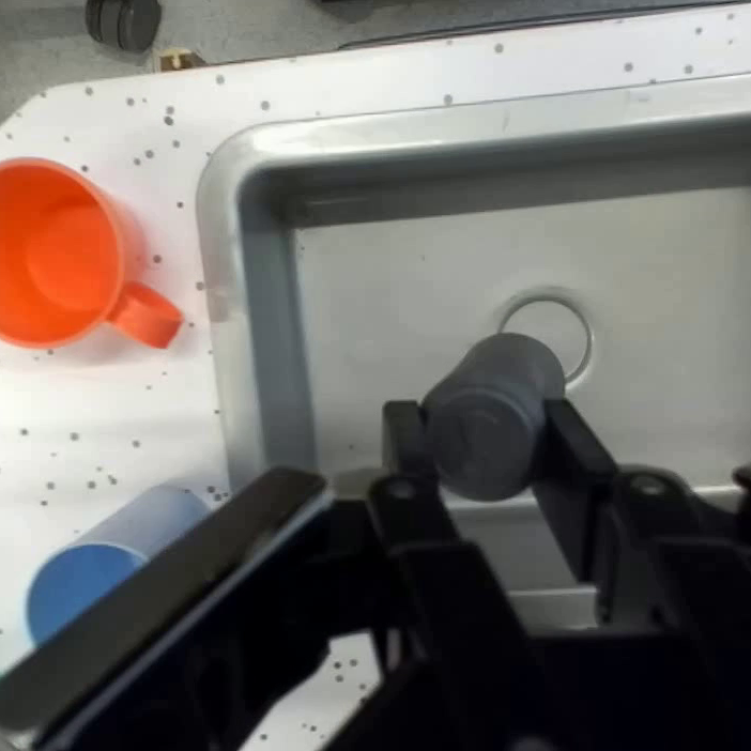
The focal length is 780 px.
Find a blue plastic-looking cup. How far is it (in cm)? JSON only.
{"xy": [96, 562], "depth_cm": 23.9}
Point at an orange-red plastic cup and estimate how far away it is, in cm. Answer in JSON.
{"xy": [44, 255], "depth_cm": 28.6}
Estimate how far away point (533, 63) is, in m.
0.26
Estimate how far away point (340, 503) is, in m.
0.13
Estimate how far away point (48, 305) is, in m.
0.28
